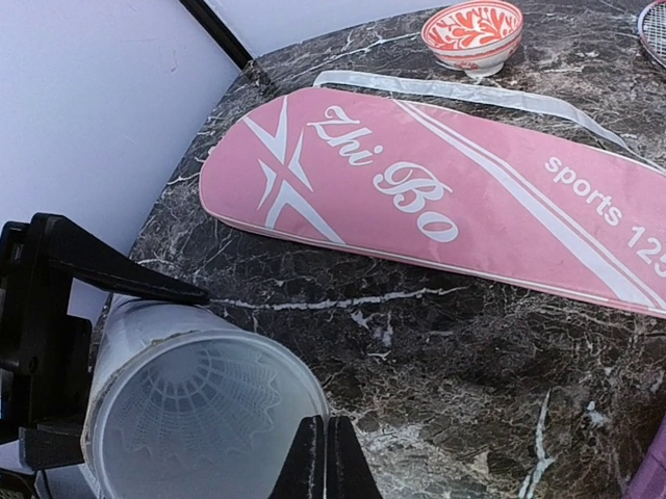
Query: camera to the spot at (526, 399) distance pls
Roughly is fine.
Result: 0.19 m.
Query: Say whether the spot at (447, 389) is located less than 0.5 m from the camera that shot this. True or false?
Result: True.
